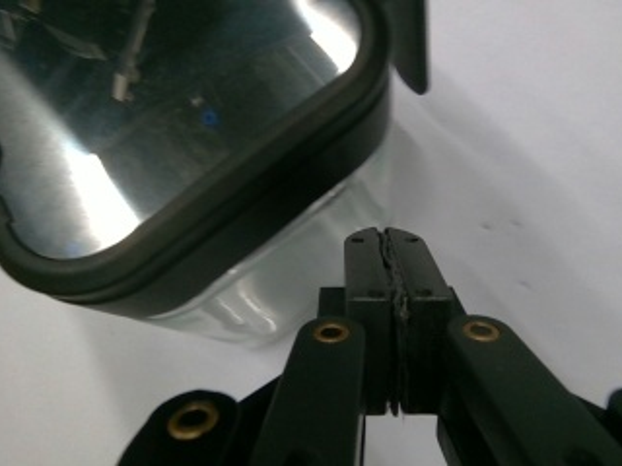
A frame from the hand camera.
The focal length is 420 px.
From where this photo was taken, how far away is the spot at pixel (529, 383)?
56 mm
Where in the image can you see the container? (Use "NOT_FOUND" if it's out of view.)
(255, 292)
